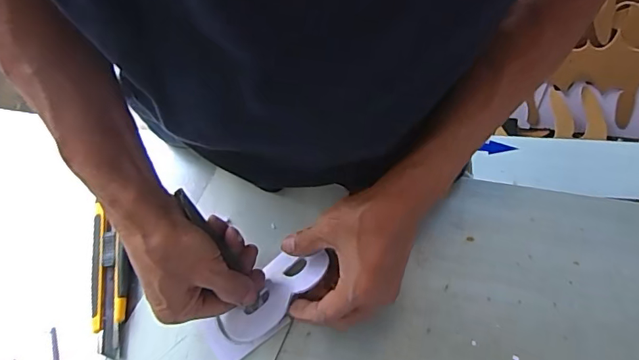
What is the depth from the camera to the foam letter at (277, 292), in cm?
41.4
